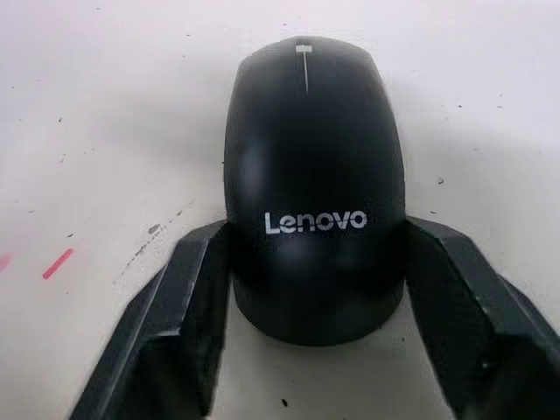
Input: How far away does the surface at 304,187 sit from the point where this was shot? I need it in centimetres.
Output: The surface at 304,187 is at a depth of 8.5 cm.
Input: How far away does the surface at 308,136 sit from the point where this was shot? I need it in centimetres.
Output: The surface at 308,136 is at a depth of 8.9 cm.
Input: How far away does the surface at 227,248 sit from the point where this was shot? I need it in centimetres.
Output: The surface at 227,248 is at a depth of 9.1 cm.
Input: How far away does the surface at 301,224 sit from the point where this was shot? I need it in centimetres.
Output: The surface at 301,224 is at a depth of 8.4 cm.
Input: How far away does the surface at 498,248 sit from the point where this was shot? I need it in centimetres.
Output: The surface at 498,248 is at a depth of 10.8 cm.
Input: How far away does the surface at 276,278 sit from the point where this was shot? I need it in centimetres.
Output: The surface at 276,278 is at a depth of 8.5 cm.
